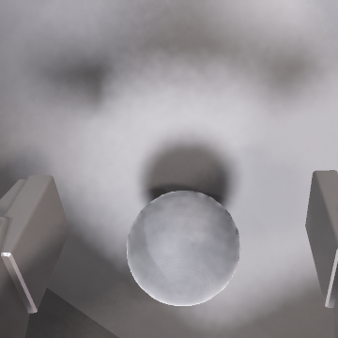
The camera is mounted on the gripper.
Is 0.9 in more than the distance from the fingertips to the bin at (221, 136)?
No.
